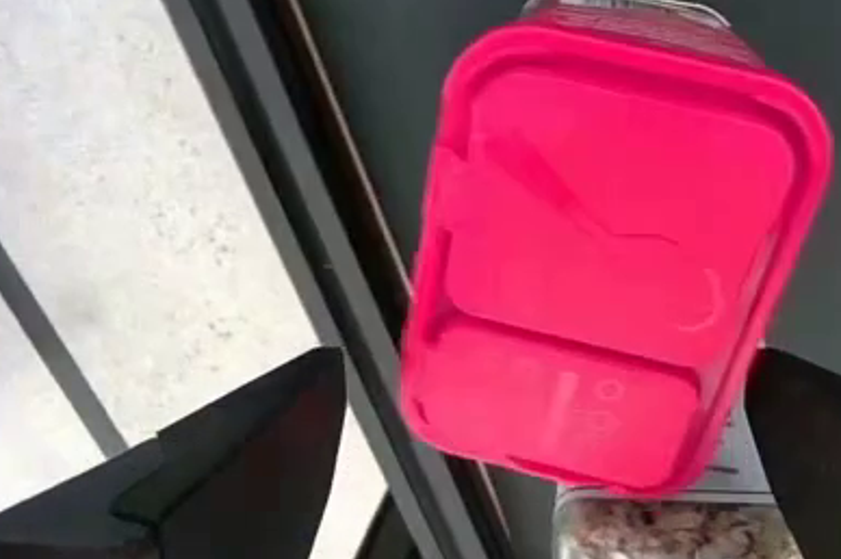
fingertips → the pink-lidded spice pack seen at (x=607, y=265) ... 0.031 metres
